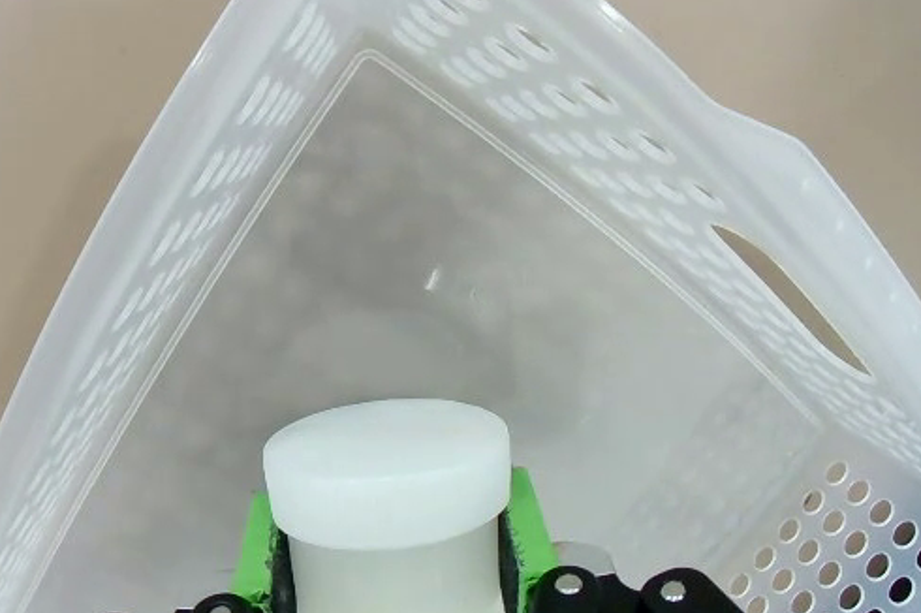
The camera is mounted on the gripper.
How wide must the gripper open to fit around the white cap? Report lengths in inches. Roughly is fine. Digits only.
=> 2
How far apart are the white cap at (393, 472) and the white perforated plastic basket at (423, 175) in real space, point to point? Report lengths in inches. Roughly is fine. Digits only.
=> 3
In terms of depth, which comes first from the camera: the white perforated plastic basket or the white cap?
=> white cap
